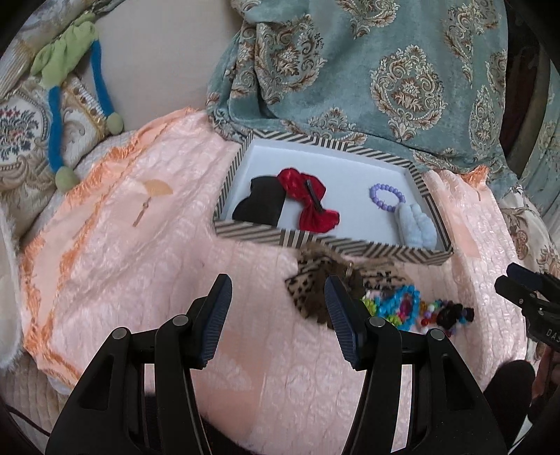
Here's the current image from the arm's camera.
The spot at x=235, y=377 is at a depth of 6.3 inches.
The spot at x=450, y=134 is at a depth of 15.0 inches.
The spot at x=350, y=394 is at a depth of 6.0 inches.
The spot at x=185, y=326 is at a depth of 2.8 inches.
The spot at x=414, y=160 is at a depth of 16.5 inches.
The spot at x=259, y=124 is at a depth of 16.8 inches.
